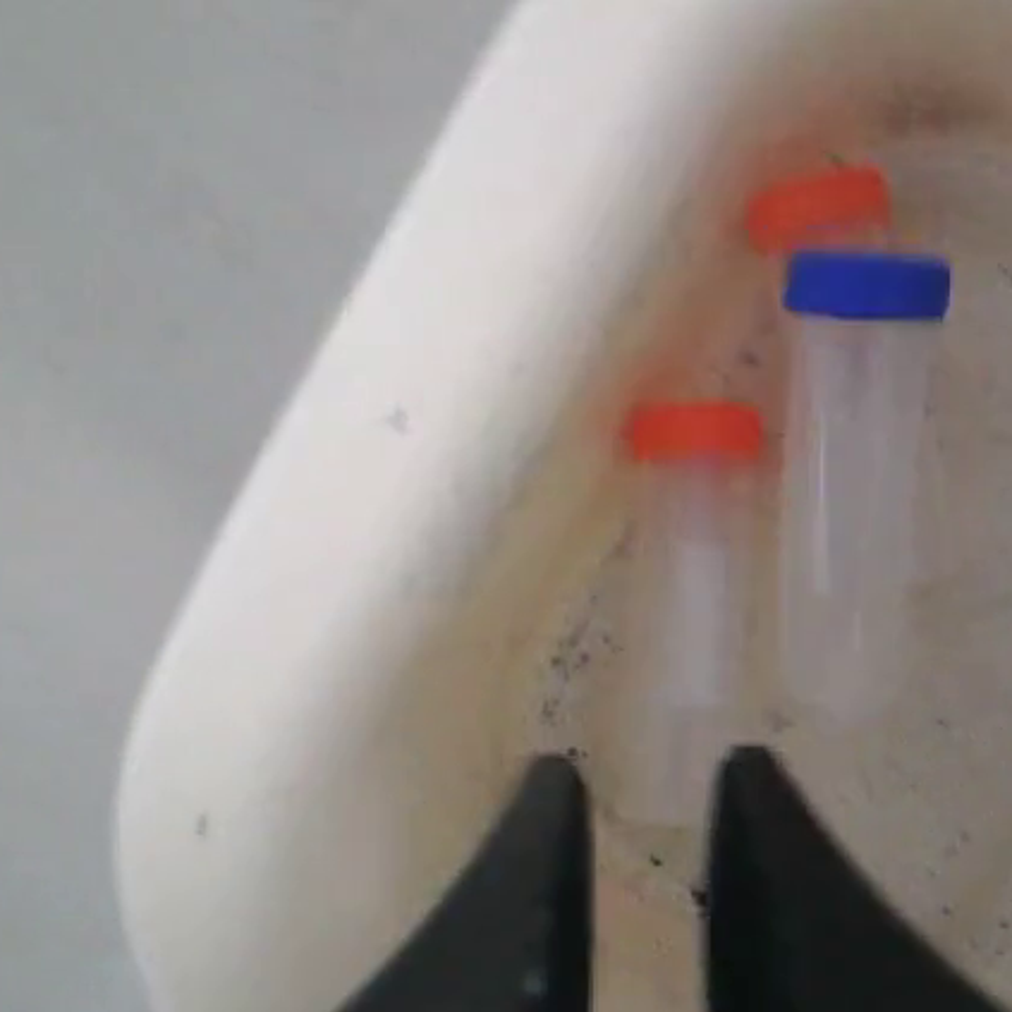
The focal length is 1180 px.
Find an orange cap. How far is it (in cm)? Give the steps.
Position in the image: (840, 197)
Edge pixels: (744, 226), (885, 188)
Span in the image = √((885 - 744)² + (226 - 188)²) = 146 px
Real span ≈ 3.8 cm
Depth = focal length × real span / span in the image = 1180 × 3.8 / 146 = 30.7 cm
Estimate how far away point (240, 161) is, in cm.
38.3
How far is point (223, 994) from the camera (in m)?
0.206
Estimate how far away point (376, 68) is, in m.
0.371
